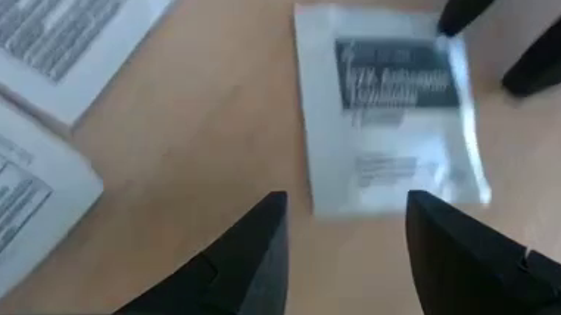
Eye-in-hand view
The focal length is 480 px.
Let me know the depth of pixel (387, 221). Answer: 12.6 cm.
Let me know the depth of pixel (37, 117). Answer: 10.8 cm.
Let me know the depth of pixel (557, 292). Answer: 6.2 cm.
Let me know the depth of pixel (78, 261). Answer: 10.6 cm.
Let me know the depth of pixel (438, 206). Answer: 9.5 cm.
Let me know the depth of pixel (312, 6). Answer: 12.9 cm.
